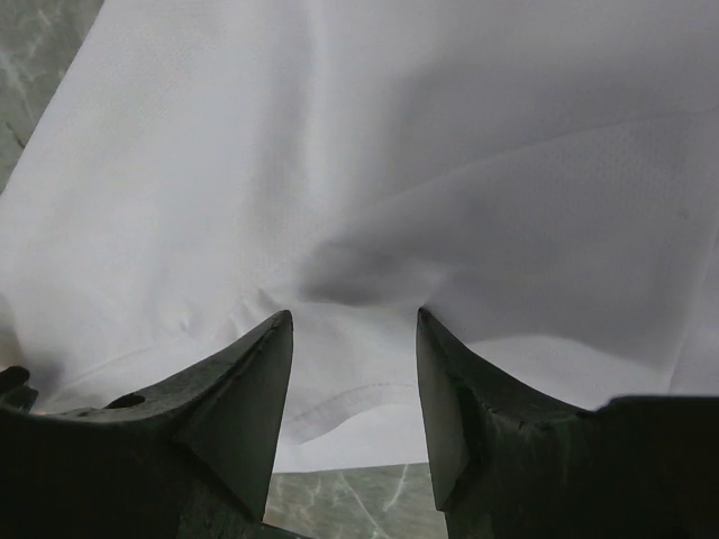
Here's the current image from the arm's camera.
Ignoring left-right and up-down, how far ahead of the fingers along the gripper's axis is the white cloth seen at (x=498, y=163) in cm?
1.7
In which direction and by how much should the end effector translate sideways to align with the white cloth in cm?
right by 4.0
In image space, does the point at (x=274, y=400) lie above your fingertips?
no
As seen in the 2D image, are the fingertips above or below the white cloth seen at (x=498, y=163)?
below
